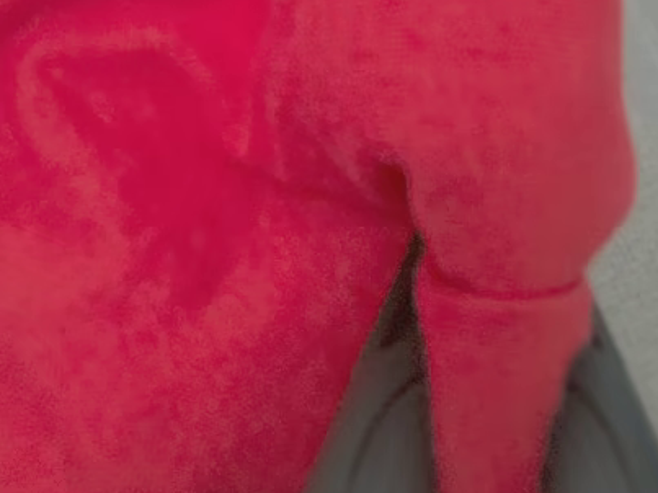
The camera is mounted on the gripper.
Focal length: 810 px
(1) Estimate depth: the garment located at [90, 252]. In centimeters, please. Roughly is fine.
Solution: 15
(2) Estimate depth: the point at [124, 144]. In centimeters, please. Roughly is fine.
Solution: 15
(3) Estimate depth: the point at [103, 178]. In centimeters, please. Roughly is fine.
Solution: 15
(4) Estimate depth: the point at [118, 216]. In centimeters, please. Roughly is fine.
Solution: 15
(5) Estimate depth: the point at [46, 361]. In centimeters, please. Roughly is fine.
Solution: 15
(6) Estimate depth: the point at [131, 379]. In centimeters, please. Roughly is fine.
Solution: 15
